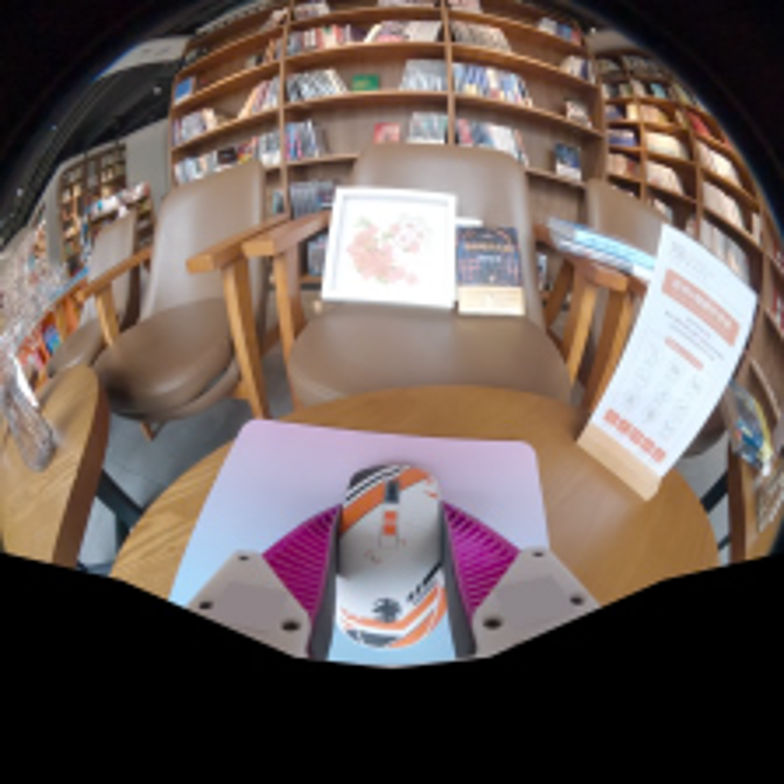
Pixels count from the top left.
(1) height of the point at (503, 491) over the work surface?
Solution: 0.0 cm.
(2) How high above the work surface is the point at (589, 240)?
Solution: 13.7 cm.
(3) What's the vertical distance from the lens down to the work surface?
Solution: 20.3 cm.
